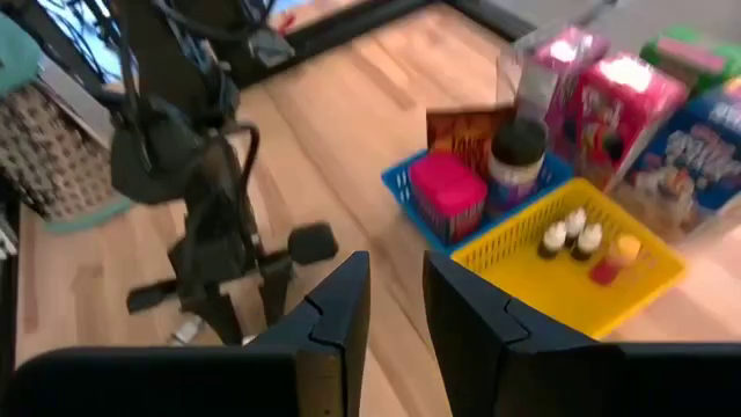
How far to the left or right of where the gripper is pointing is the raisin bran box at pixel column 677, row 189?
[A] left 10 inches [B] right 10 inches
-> [B]
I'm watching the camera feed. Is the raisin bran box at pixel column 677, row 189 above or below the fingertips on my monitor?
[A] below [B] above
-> [B]
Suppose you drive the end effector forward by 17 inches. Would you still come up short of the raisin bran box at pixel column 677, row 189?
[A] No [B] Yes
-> [A]
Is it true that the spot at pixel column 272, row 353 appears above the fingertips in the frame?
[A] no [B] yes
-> [A]
